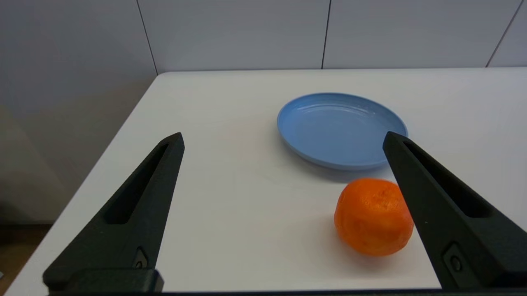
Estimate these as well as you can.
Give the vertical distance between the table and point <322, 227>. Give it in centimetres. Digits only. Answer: 0.0
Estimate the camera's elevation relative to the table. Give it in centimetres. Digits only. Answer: 26.6
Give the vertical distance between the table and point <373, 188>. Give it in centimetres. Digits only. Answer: 6.6
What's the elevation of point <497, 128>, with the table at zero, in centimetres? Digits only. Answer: 0.0
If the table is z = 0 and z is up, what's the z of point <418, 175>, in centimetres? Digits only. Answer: 19.8
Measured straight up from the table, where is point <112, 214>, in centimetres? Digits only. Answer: 20.3
